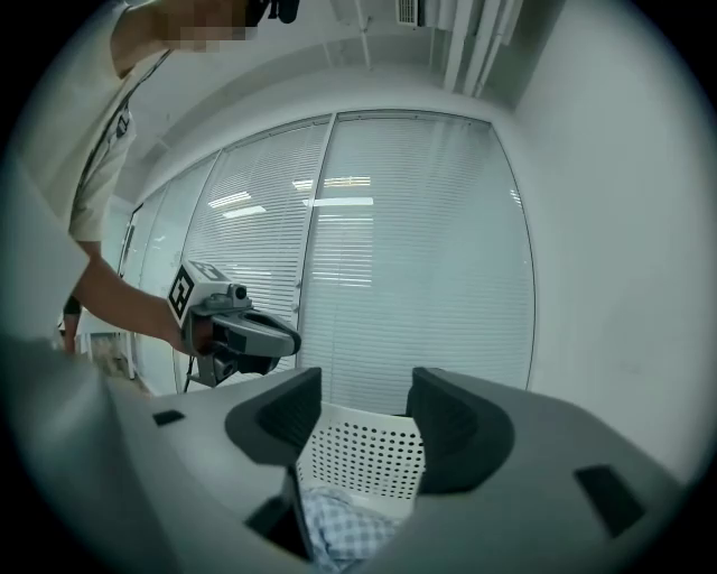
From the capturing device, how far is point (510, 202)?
2.169 ft

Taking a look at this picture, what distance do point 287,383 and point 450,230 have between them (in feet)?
2.68

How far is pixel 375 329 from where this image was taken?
675 millimetres

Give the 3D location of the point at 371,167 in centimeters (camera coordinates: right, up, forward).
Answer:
(5.0, 61.4, 77.9)

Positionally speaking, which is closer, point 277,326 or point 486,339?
point 277,326

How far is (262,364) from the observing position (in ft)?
0.61

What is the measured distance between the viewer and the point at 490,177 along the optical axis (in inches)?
27.38

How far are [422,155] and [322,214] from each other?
2.097 ft

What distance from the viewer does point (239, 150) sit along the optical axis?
39.00 inches

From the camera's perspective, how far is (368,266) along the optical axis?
712mm

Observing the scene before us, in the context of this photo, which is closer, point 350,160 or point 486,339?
point 486,339

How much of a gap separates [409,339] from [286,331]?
0.57 meters

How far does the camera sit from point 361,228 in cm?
73.7

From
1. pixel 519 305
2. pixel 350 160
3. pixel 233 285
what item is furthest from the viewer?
pixel 350 160

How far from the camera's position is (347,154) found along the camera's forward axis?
2.668 ft

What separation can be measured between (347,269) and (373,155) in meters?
0.66

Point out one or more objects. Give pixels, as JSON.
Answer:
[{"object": "cloth", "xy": [342, 530]}, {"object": "basket wall", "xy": [370, 454]}]

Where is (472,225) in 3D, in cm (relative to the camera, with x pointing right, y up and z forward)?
(51.5, 27.7, 68.5)
